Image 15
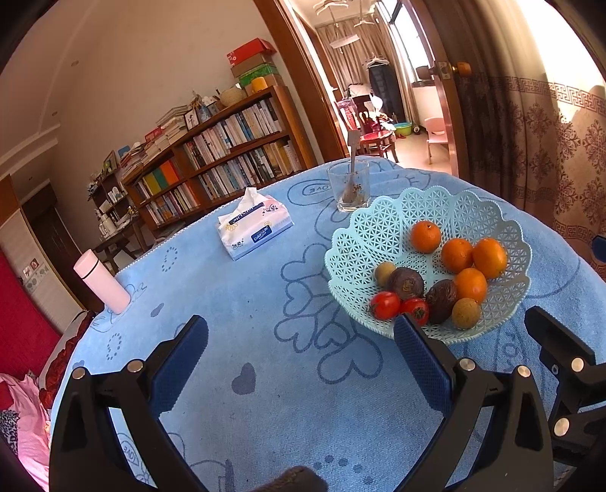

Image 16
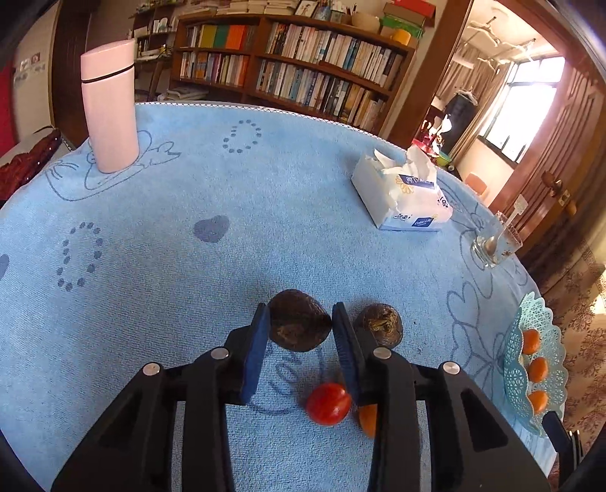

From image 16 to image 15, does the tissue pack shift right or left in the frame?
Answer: left
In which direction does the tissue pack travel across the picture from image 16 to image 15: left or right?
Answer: left
